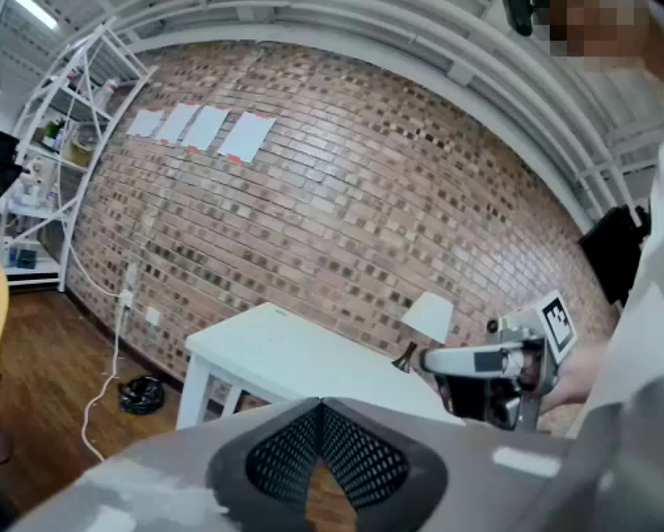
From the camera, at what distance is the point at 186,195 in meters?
0.934

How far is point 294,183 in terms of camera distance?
95.0 centimetres

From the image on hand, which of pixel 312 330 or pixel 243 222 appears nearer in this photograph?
pixel 312 330

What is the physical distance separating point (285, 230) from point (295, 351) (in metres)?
0.599

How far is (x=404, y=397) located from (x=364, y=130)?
1.214 metres

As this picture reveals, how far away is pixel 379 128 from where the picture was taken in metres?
0.984

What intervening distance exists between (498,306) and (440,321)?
1.784ft

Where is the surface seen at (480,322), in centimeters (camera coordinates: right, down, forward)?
(82.8, 28.1, 93.7)

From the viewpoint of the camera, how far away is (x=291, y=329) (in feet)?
2.256

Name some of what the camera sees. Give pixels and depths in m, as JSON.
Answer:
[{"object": "wall", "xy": [320, 204], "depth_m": 0.947}]

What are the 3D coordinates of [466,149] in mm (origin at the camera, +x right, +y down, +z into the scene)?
(780, -699, 995)

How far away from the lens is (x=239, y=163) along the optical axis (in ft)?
3.115

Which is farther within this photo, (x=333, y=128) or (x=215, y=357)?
(x=333, y=128)

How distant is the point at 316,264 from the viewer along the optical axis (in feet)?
3.051

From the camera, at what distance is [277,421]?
7.1cm

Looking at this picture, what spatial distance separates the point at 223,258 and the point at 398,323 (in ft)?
3.054

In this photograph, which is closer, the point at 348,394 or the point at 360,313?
the point at 348,394

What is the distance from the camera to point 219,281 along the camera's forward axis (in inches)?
35.92
